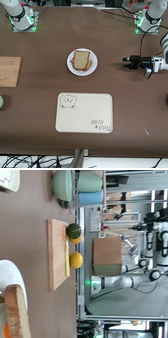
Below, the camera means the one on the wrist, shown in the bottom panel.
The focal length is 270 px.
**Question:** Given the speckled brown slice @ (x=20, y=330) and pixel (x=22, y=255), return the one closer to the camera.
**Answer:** the speckled brown slice @ (x=20, y=330)

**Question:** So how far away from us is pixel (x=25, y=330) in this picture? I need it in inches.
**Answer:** 15.9 inches

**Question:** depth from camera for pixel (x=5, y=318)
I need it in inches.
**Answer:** 16.1 inches

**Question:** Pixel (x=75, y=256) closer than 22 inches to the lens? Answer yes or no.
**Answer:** no

